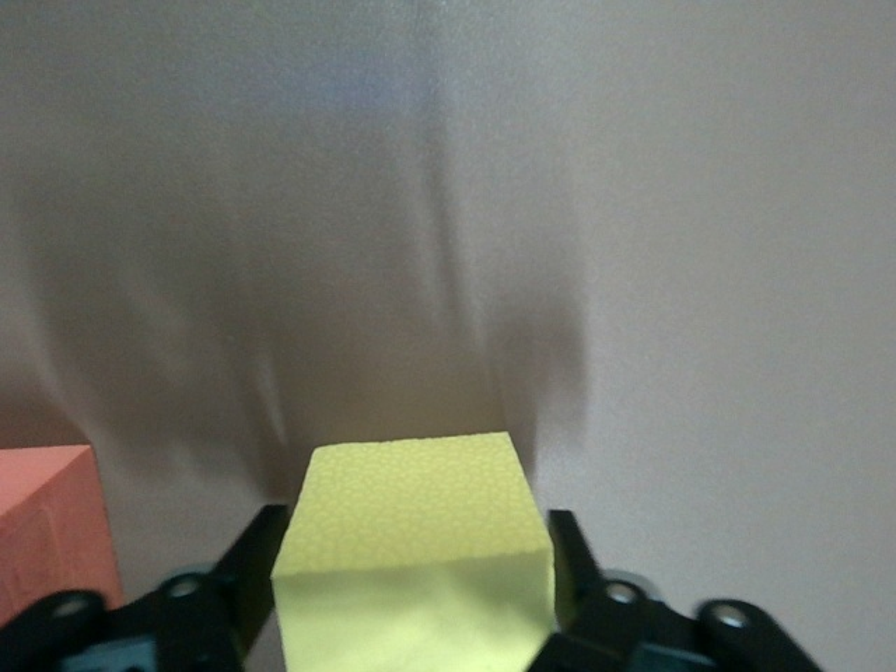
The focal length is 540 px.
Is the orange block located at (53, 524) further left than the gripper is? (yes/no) yes
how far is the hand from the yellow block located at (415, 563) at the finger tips The distance from the fingertips to the yellow block located at (415, 563) is 5.5 cm.
